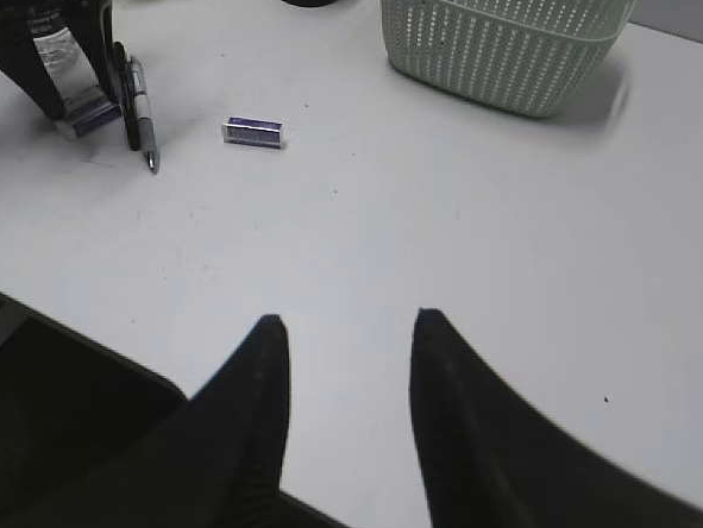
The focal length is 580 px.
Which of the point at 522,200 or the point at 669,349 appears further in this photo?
the point at 522,200

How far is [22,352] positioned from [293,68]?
1.03m

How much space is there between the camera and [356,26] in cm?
57.3

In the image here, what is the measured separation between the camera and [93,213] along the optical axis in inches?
16.53

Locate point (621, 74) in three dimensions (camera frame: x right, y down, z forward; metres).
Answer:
(0.255, -0.179, 0.544)

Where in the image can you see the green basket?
(512, 32)

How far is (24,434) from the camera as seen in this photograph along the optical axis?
1156mm

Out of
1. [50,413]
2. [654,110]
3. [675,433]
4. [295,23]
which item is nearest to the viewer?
[675,433]

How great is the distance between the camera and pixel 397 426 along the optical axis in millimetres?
338

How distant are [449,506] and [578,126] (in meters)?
0.47

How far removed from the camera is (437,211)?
0.43m

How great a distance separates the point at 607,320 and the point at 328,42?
0.36 metres

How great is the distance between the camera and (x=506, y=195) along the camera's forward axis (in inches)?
17.58

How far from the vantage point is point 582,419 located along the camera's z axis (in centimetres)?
34.5

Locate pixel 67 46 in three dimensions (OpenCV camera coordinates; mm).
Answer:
(-247, -189, 507)

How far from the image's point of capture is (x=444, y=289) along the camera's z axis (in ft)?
1.29

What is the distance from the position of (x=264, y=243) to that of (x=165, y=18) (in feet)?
0.98

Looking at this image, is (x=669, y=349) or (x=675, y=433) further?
(x=669, y=349)
